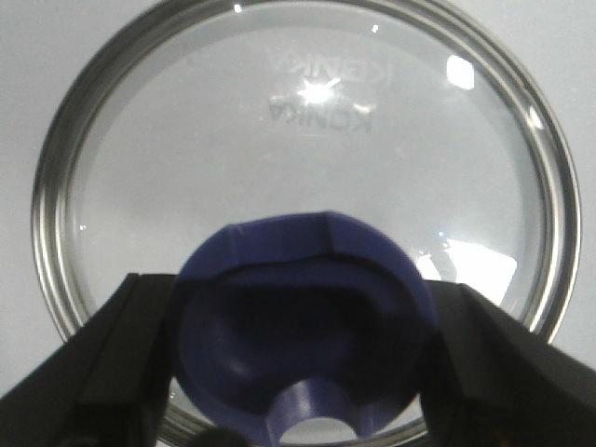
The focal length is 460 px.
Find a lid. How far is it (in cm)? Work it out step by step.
Position in the image: (220, 114)
Edge pixels: (39, 167), (572, 169)
Size in the image = √((572 - 39)² + (169 - 167)²) = 533 px
True size ≈ 17.6 cm
Depth = focal length × true size / size in the image = 460 × 17.6 / 533 = 15.2 cm
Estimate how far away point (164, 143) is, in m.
0.156
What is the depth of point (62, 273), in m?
0.160
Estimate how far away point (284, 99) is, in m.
0.152
